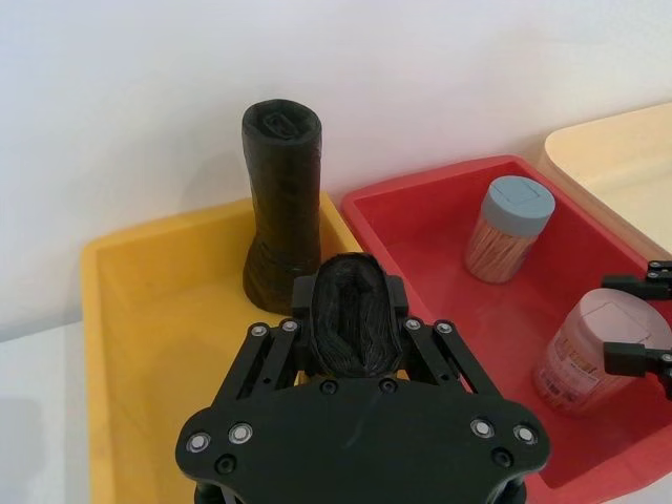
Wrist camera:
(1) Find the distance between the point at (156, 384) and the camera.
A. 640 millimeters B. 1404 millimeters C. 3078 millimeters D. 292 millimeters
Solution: D. 292 millimeters
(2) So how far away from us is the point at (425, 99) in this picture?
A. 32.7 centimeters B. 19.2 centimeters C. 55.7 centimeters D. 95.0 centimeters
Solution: A. 32.7 centimeters
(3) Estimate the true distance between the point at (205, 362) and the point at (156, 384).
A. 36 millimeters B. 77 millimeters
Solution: A. 36 millimeters
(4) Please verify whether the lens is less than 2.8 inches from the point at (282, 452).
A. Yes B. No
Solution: B. No
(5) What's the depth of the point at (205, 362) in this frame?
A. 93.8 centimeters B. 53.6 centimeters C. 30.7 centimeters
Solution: C. 30.7 centimeters
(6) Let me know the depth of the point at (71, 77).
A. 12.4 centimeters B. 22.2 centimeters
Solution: B. 22.2 centimeters
